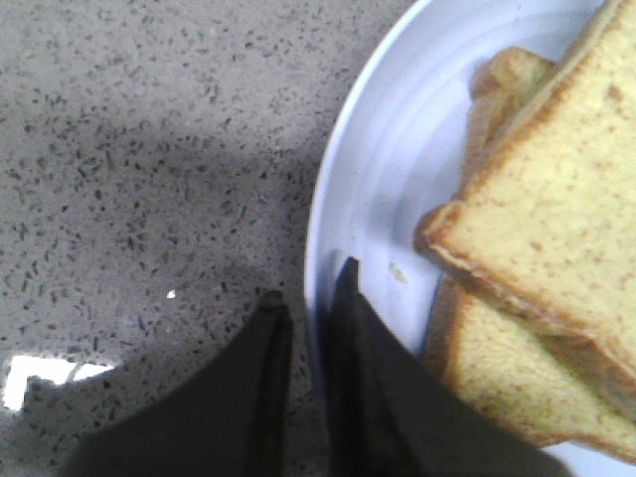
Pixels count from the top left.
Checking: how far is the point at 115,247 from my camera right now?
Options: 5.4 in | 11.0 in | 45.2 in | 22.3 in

5.4 in

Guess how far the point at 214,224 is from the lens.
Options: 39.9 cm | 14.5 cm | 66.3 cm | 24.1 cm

14.5 cm

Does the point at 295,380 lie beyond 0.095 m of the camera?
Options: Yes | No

Yes

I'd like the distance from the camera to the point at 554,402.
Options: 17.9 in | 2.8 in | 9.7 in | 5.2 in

5.2 in

